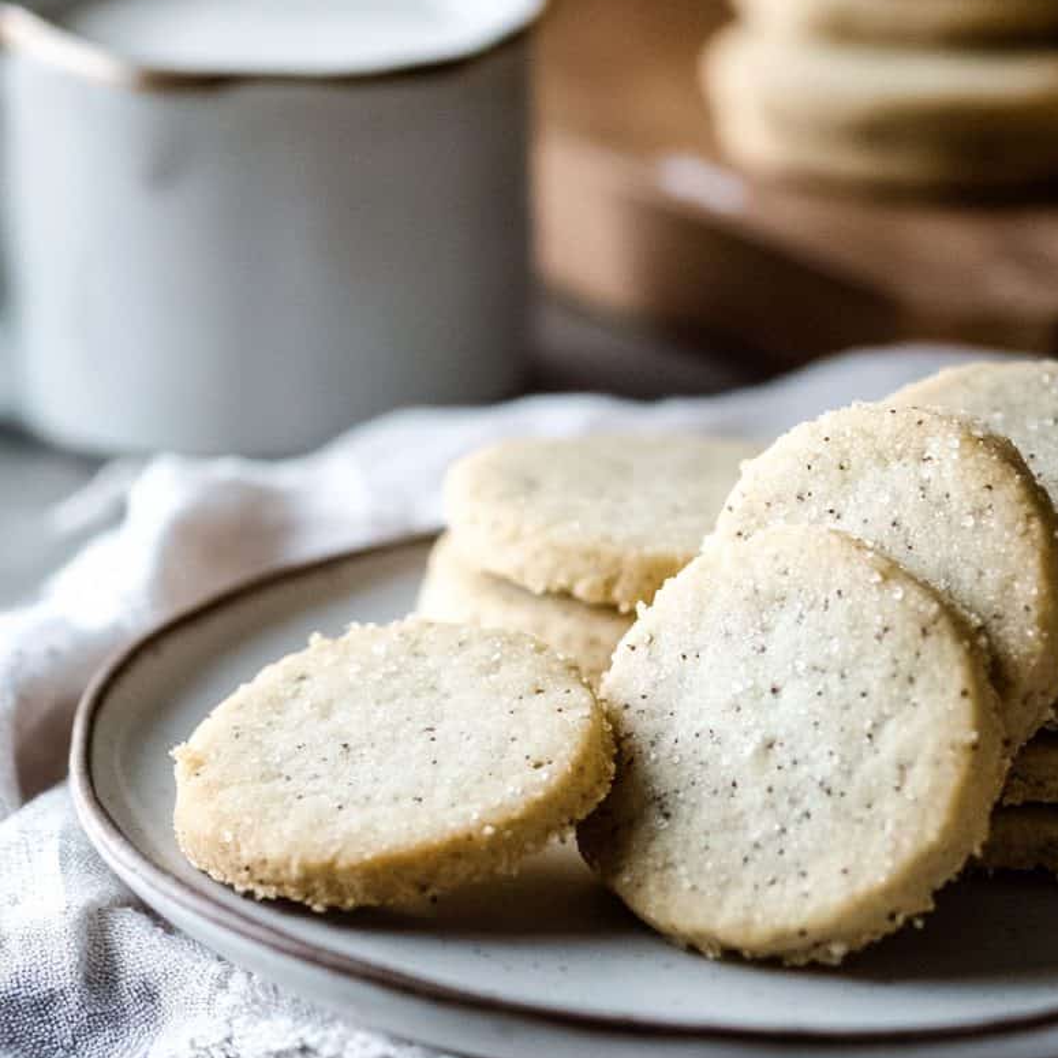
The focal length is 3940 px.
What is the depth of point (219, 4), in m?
0.78
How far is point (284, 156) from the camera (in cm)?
72.9
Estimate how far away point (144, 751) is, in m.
0.57
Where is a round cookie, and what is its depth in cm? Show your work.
Location: (391, 766)
Opposite edges: (175, 814), (604, 721)
Size in pixels = √((604 − 175)² + (814 − 721)²) = 439 px
Physical size ≈ 5.8 cm
Depth = focal length × physical size / size in pixels = 3940 × 5.8 / 439 = 52.1 cm
